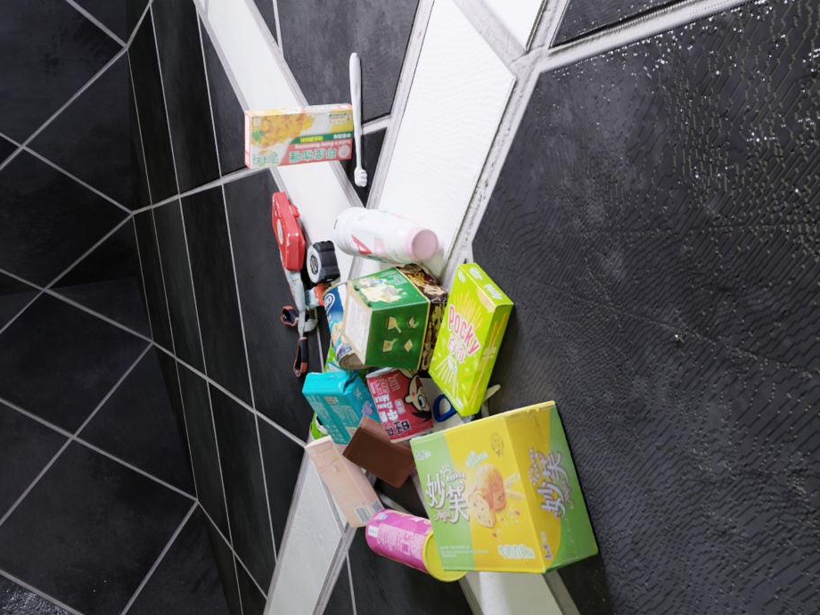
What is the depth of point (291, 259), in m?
1.419
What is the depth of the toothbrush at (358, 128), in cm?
113.0
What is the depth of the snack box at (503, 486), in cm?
87.6
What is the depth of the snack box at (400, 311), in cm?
101.4
